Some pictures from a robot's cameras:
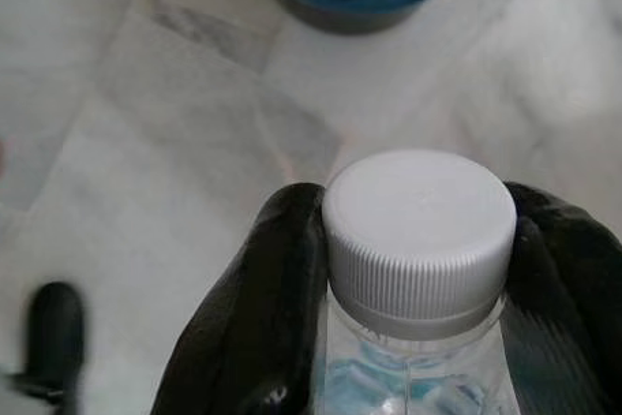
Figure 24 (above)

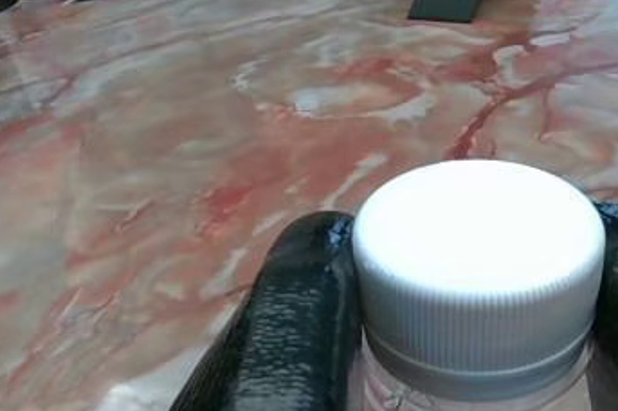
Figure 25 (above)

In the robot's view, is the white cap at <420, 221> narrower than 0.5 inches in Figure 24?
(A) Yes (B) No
(B)
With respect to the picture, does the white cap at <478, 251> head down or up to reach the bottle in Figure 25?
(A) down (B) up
(A)
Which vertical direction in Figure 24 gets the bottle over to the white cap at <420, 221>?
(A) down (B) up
(B)
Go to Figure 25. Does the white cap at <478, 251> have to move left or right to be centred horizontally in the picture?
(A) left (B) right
(A)
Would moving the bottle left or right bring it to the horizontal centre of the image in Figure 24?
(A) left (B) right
(A)
